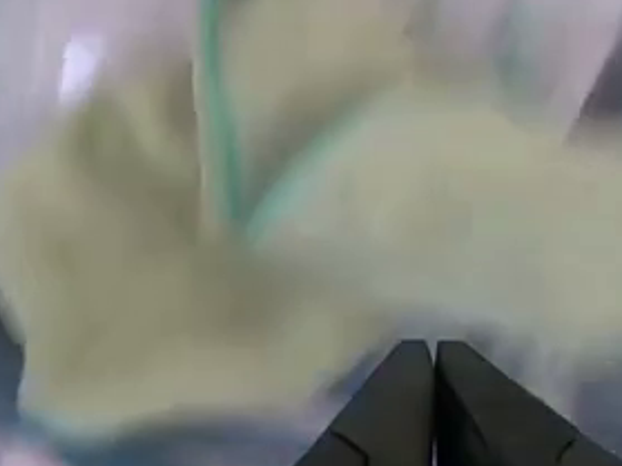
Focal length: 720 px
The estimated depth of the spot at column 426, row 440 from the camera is 0.074 m.
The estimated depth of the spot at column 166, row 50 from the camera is 0.301 m.
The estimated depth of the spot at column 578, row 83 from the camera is 0.326 m.
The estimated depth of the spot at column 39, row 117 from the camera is 0.305 m.
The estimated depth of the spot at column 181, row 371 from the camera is 0.237 m.
